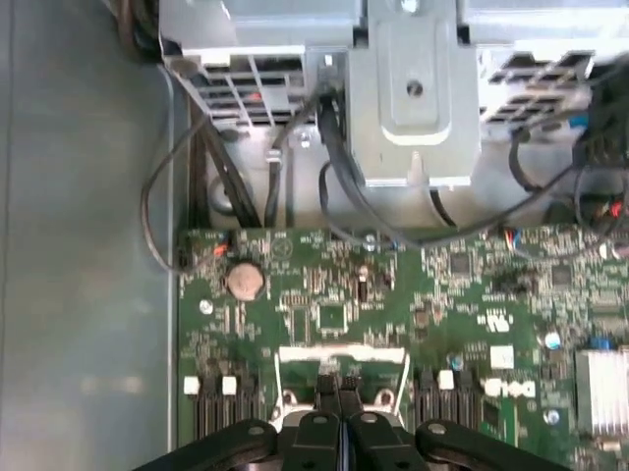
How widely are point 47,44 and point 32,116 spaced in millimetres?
26

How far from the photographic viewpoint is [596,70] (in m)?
0.167

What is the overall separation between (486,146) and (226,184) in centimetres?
16.1

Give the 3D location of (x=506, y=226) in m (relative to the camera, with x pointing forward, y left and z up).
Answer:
(0.229, -0.115, 0.008)

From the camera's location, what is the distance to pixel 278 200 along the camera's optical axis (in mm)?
243

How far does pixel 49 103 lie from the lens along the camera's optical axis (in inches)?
4.83

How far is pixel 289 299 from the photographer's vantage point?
8.78 inches

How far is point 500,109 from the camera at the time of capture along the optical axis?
21.1cm

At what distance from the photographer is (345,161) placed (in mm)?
155

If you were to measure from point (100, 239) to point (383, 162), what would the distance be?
0.371 ft

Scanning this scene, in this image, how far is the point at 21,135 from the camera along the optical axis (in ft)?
0.362

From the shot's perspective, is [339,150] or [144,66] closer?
[339,150]

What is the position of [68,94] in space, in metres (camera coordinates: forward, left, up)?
(0.133, 0.084, 0.050)

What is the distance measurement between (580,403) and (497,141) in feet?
0.519

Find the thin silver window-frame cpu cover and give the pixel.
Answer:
(343, 351)

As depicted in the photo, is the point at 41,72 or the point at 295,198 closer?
the point at 41,72

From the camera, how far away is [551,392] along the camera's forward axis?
0.218m

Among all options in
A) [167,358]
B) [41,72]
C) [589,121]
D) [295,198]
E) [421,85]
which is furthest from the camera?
[295,198]
